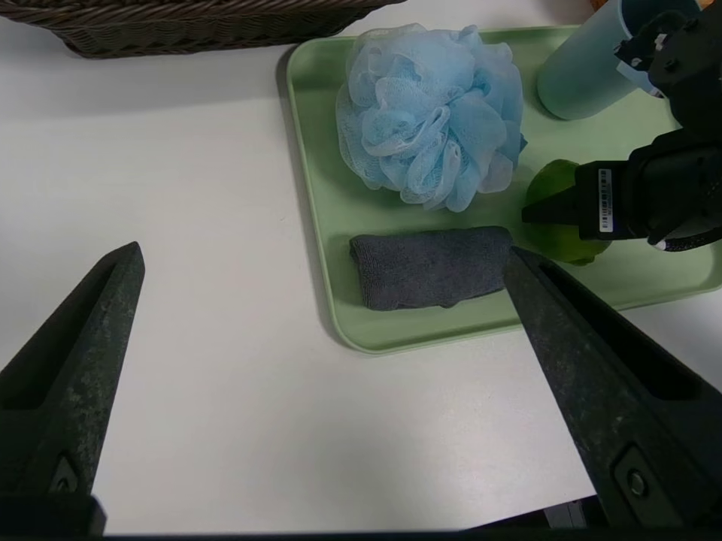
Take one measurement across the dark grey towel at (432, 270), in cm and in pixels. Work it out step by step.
Actual span ≈ 5.5 cm
Edges: (430, 232), (435, 305)
Apparent span = √((435 − 430)² + (305 − 232)²) = 73 px
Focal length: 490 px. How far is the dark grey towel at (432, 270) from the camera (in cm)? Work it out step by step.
Distance from the camera = focal length × actual span / apparent span = 490 × 5.5 / 73 = 36.9 cm
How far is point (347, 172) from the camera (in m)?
0.403
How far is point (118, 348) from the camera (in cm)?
10.6
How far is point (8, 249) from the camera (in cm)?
35.3
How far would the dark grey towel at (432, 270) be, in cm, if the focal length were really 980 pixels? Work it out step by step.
Distance from the camera = focal length × actual span / apparent span = 980 × 5.5 / 73 = 73.8 cm
